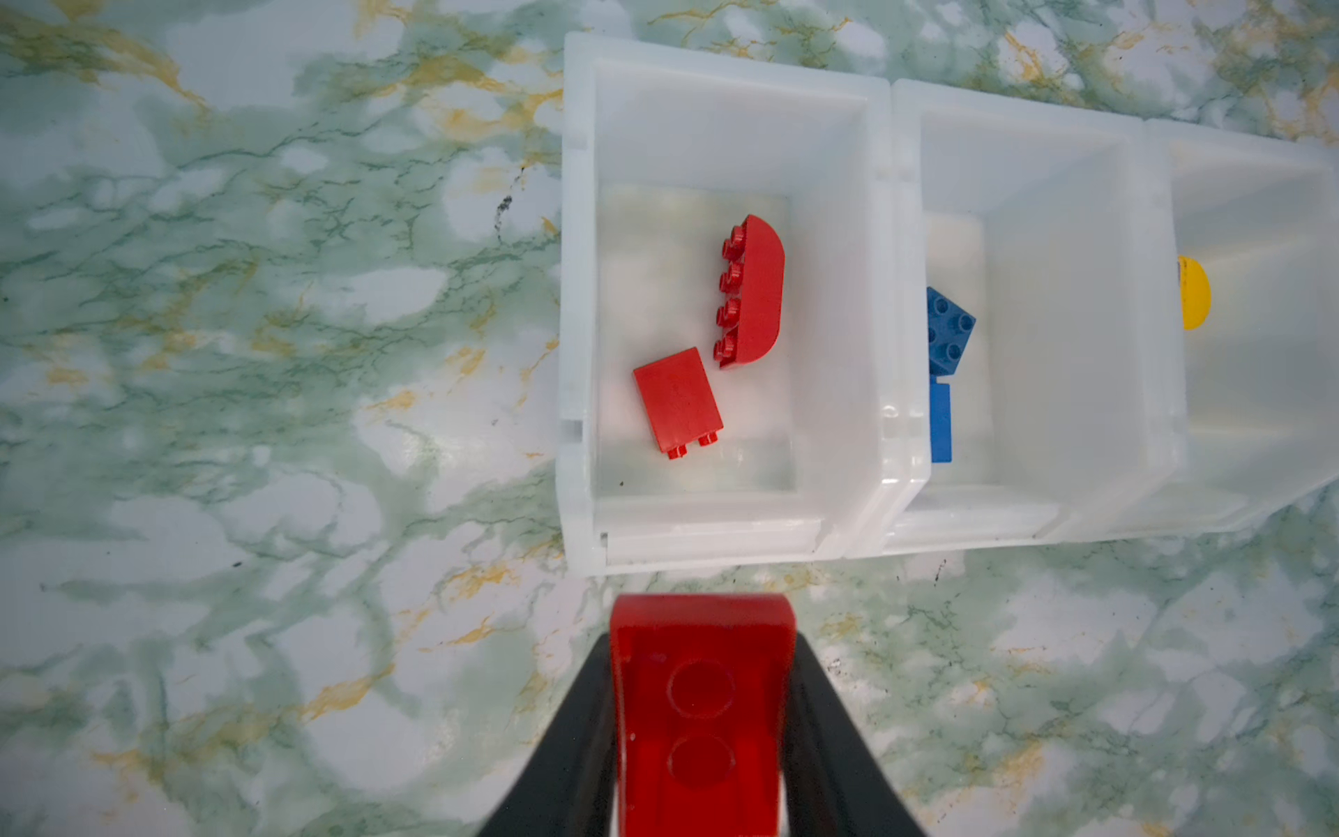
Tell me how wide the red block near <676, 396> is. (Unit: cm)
approximately 3.1cm
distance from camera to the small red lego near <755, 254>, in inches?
approximately 8.2in
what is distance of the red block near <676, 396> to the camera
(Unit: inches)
approximately 8.5in
